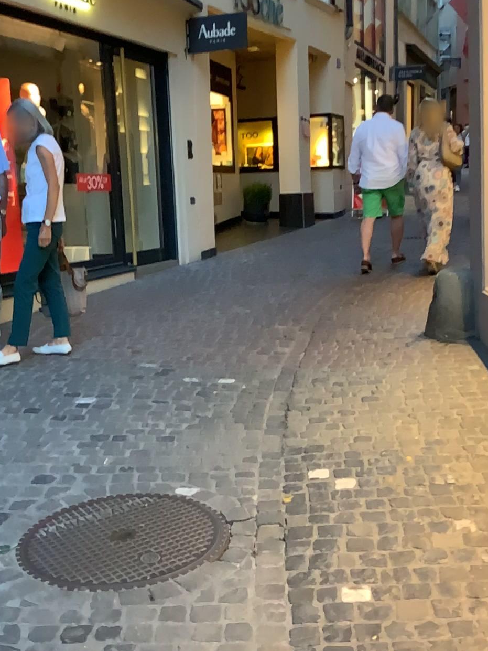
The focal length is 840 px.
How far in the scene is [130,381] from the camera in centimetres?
478

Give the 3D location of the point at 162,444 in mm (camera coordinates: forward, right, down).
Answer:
(3870, -376, 544)

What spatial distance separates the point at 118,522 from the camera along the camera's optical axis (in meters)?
3.09

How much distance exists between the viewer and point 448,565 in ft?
8.70

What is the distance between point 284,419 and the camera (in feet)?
13.6

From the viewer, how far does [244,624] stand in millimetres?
2418

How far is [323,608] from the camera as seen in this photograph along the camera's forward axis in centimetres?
247

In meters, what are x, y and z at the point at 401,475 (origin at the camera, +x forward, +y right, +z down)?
(3.38, 0.64, 0.61)

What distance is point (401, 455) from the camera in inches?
141

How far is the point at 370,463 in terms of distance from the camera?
11.6 feet

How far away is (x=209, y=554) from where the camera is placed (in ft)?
9.35
